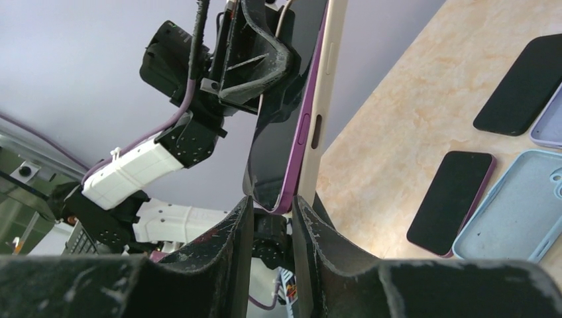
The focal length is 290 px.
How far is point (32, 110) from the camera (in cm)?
66.5
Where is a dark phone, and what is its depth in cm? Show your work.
Position in the image: (450, 199)
Edges: (426, 250), (474, 152)
Size in pixels = √((474 − 426)² + (250 − 152)²) = 109 px
True size ≈ 14.6 cm
Distance from the camera = focal length × true size ÷ size in pixels = 290 × 14.6 ÷ 109 = 38.8 cm
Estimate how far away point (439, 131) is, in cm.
46.5
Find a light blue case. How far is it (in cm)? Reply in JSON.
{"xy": [510, 199], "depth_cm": 32.1}
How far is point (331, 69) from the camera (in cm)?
15.8
